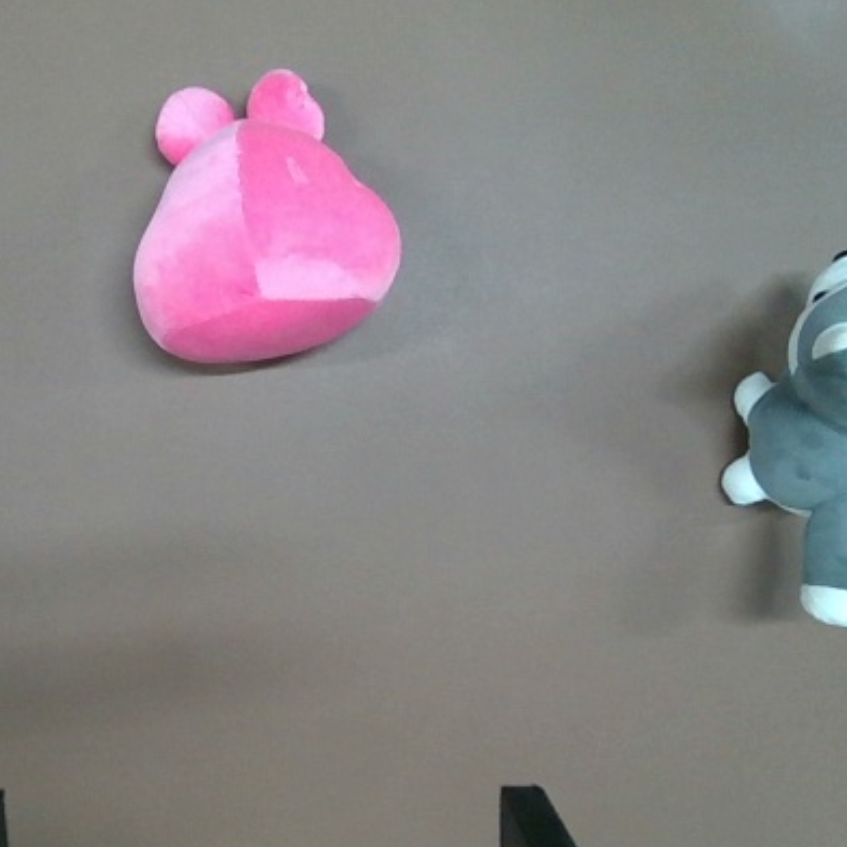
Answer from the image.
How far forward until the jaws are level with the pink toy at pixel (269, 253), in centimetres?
39
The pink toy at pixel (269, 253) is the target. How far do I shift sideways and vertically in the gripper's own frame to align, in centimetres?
1 to the left, 17 up
